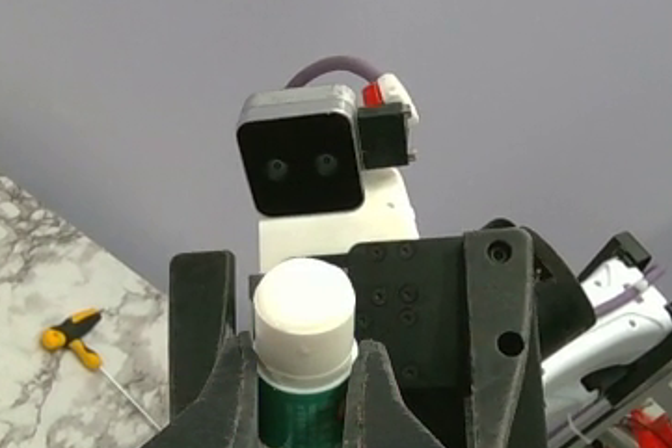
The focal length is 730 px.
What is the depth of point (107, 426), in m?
0.647
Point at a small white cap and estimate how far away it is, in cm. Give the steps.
Pixel: (306, 298)
Edges: (304, 259), (304, 391)
Size in the image = 391 - 259 = 132 px
Real size ≈ 2.3 cm
Depth = focal length * real size / size in the image = 730 * 2.3 / 132 = 12.7 cm
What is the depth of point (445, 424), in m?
0.239
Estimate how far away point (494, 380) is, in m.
0.203
